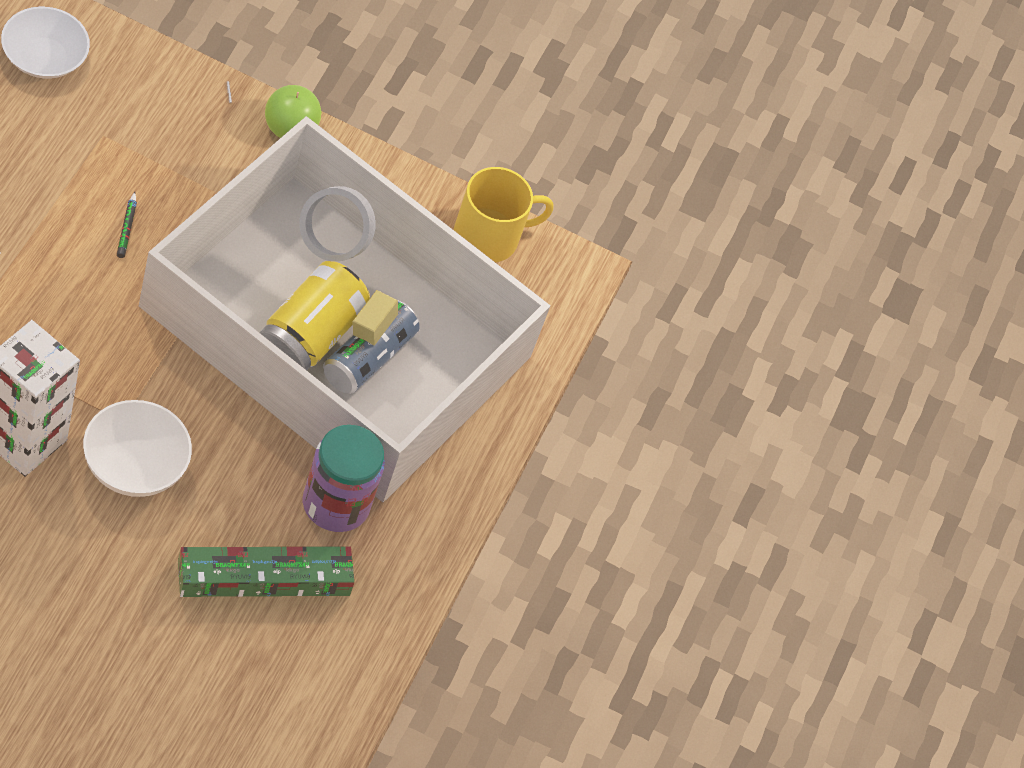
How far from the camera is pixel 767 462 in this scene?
16.244ft

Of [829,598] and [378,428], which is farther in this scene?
[829,598]

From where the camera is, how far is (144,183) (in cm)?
391.0

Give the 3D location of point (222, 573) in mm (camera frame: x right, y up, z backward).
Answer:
(-341, -223, -3595)

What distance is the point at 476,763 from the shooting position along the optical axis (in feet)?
14.951

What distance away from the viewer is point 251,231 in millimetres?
3900

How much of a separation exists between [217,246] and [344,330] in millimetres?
219

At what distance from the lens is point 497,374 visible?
12.446 feet

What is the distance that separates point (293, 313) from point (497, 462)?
31.4cm

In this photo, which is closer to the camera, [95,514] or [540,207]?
[95,514]

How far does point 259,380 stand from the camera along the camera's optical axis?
373.4cm

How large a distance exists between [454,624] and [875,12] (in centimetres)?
153.3

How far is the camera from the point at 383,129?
5152mm

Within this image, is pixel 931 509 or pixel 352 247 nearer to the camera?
pixel 352 247

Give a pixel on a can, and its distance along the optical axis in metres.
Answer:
(368,356), 3.776 metres

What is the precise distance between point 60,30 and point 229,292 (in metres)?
0.447

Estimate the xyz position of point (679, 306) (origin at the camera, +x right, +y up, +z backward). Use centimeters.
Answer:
(27.9, 12.9, -508.1)

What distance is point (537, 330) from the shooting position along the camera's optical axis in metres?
3.820

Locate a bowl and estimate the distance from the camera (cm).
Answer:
(45,42), 399.4 cm
